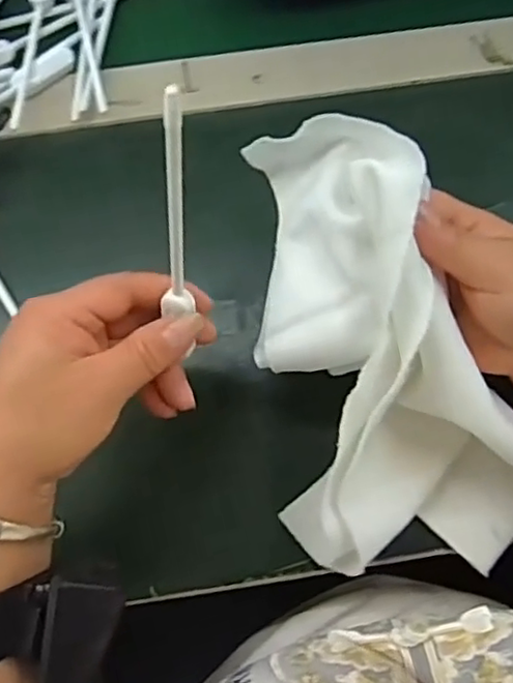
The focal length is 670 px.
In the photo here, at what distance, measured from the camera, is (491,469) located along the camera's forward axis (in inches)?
14.41

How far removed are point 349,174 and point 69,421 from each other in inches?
6.65

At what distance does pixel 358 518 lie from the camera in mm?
339

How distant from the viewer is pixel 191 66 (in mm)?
453

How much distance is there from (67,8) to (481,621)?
451 millimetres

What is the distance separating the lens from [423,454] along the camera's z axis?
1.197ft

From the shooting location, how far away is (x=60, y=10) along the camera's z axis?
1.521 feet

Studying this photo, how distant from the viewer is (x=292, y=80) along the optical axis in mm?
445

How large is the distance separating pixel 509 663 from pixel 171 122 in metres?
0.258

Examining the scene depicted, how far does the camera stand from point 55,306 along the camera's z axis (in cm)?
29.2

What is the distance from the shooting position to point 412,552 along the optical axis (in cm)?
36.4

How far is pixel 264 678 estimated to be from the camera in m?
0.294

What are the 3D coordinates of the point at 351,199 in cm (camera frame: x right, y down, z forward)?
(4.6, -6.7, 31.4)

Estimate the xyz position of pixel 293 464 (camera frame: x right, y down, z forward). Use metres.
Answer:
(0.025, 0.079, 0.422)

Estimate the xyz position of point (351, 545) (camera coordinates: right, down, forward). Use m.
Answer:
(0.050, 0.106, 0.338)
